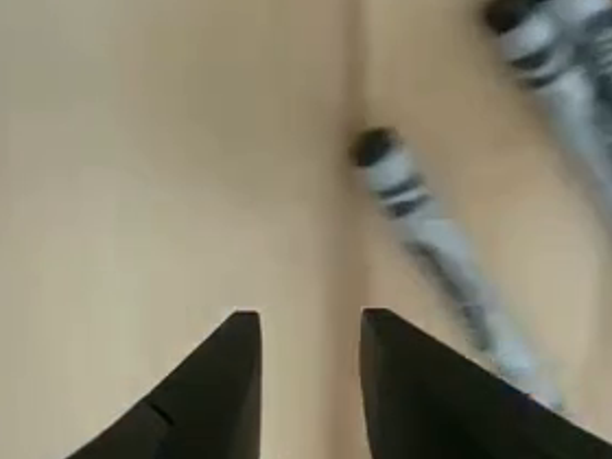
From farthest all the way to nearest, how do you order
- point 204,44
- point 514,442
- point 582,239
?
point 582,239 → point 204,44 → point 514,442

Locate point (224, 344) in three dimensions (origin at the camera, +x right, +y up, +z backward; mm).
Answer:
(-11, -15, -91)

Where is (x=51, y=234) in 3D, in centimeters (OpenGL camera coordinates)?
(-4.9, -0.1, -13.2)

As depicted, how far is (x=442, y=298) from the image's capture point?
14.3cm

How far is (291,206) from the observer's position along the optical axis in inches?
5.21

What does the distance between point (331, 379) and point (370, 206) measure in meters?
0.040

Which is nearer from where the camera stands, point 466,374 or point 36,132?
point 466,374

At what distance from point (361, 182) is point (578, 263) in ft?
0.150

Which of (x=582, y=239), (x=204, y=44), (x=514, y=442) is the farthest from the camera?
(x=582, y=239)

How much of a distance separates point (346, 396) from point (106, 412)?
52 mm

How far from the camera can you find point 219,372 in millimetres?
81

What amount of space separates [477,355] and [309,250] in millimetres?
42

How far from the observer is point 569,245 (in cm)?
13.9

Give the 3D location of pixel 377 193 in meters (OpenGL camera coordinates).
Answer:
(0.012, 0.007, -0.130)

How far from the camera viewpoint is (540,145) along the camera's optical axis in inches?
5.12

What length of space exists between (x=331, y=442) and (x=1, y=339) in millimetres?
74

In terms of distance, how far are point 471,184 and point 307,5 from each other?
44 mm

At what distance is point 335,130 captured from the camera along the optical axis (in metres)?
0.126

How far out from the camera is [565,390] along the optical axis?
0.154m

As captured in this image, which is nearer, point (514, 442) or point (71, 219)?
point (514, 442)

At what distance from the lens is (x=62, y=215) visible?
0.130 metres

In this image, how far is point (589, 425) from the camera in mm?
159

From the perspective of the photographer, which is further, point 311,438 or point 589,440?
point 311,438
